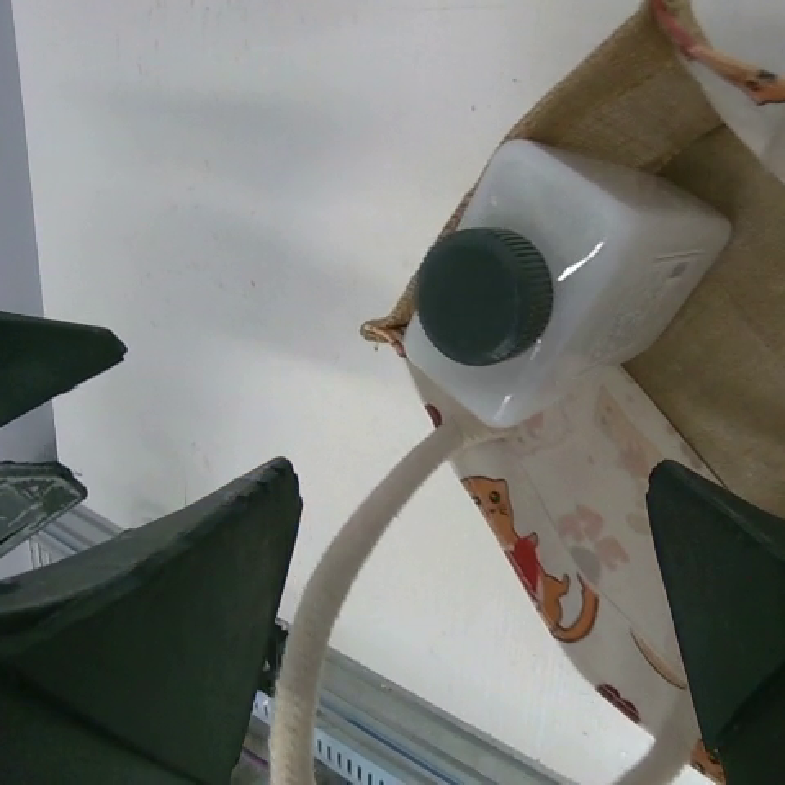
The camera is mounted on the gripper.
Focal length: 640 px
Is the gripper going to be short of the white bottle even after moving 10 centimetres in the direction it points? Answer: Nope.
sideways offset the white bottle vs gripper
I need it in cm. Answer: 2.5 to the right
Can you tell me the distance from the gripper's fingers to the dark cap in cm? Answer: 4.9
